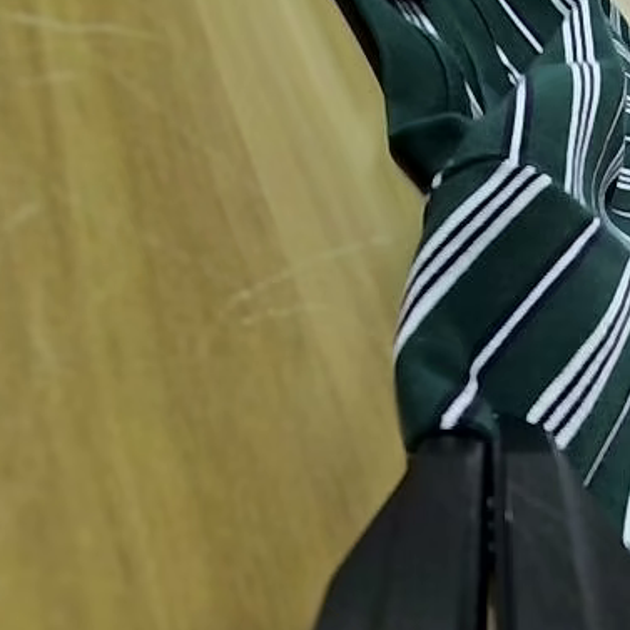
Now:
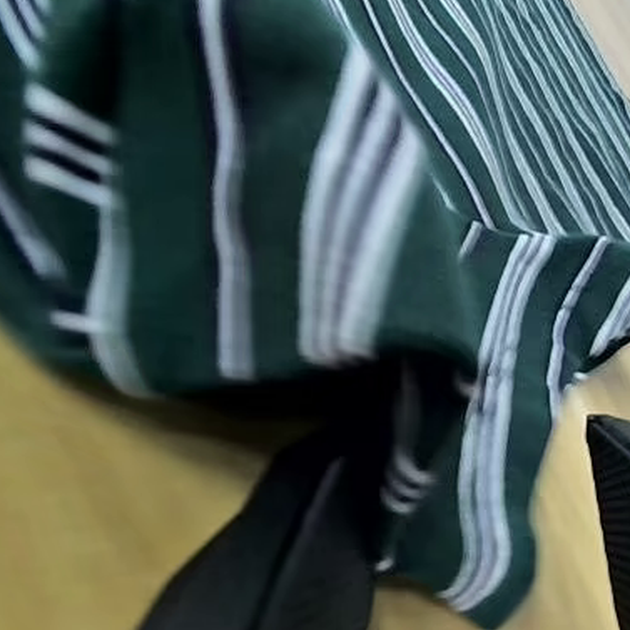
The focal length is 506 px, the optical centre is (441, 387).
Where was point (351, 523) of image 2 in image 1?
on the gripper
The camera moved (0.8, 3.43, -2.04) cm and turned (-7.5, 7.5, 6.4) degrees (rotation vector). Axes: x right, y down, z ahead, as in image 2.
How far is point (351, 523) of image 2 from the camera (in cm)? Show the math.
Match in image 1: it moves with the camera, so can't triangulate
Depth ≈ 7.2 cm
